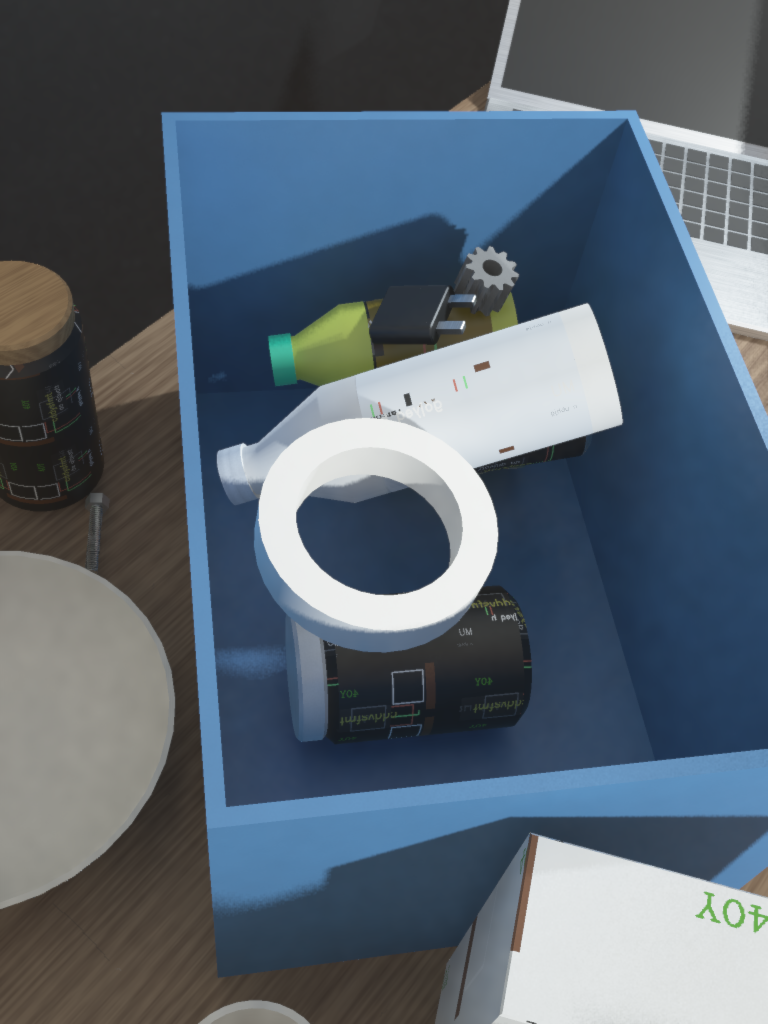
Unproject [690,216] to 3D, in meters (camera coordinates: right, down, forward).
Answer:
(0.246, -0.237, 0.904)

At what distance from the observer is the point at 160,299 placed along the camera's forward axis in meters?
1.177

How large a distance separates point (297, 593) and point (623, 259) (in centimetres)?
29.8

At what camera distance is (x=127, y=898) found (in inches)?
22.56

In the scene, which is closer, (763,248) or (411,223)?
(411,223)

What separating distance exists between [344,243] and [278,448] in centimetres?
16.3

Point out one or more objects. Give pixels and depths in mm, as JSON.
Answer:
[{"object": "charger", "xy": [418, 315], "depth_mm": 622}]

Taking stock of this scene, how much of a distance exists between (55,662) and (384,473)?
0.752 ft

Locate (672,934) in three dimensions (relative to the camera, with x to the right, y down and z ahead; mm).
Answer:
(100, 146, 391)

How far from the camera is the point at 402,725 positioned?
1.934 feet

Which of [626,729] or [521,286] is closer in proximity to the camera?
[626,729]

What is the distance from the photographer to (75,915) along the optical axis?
56.6 cm

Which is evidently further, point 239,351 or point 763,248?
point 763,248

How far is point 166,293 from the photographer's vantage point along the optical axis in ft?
3.869

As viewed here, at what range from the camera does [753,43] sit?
0.926m

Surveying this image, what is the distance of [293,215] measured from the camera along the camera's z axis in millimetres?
645

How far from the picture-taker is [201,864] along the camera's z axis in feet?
1.925

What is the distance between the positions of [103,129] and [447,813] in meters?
0.754
